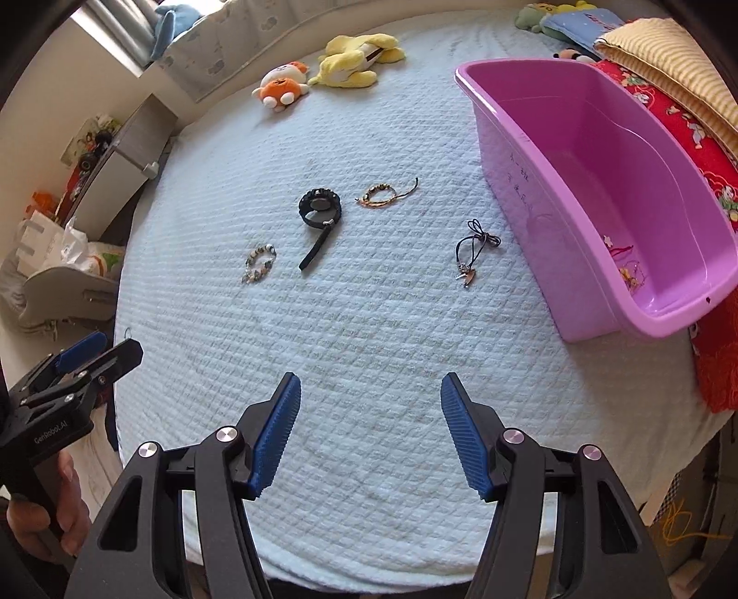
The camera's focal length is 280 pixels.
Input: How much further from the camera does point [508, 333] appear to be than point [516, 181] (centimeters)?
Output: 6
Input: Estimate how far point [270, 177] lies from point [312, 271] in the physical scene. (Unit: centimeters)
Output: 27
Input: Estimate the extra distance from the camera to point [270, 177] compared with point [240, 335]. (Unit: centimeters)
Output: 8
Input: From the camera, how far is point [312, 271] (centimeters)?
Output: 41
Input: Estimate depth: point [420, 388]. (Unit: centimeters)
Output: 33
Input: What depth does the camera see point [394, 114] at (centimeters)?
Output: 46
